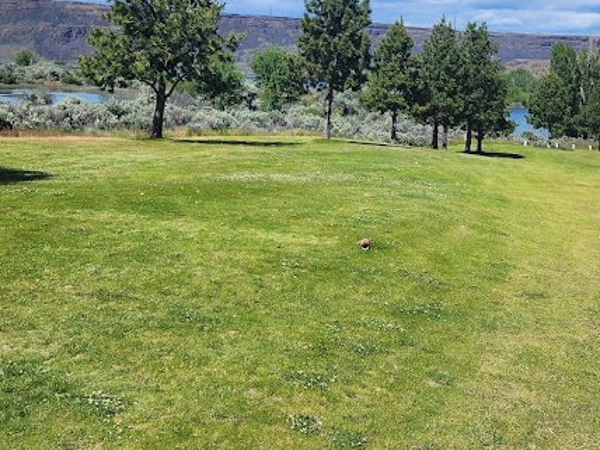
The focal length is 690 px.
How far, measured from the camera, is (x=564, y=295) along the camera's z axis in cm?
1226

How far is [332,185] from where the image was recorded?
21.6 m

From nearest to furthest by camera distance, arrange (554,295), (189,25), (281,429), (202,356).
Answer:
(281,429) → (202,356) → (554,295) → (189,25)

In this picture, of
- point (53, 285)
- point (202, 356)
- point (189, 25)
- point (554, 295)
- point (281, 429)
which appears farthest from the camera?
point (189, 25)

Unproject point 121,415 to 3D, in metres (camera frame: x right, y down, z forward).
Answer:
(-1.65, 1.70, 6.61)

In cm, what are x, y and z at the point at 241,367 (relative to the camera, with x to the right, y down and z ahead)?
(-65, 151, 788)

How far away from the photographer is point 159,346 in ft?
26.9

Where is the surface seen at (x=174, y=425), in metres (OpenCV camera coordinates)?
(-1.14, 1.76, 6.53)

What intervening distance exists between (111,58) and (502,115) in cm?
3593

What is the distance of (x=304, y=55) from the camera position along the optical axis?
53.6 m

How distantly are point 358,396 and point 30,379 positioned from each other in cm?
333

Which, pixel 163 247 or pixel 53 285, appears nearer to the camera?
pixel 53 285

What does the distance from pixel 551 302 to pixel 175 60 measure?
89.6 ft

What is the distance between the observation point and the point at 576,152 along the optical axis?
73864 millimetres

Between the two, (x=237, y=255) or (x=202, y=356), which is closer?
(x=202, y=356)

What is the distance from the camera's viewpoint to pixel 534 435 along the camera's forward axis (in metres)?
7.15

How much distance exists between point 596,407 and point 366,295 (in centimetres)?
386

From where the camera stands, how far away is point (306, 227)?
49.6 ft

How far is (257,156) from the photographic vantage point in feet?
97.6

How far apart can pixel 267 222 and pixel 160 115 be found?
963 inches

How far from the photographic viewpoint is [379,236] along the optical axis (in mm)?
15050

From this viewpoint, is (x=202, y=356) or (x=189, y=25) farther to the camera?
(x=189, y=25)

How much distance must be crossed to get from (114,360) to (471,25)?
219 feet
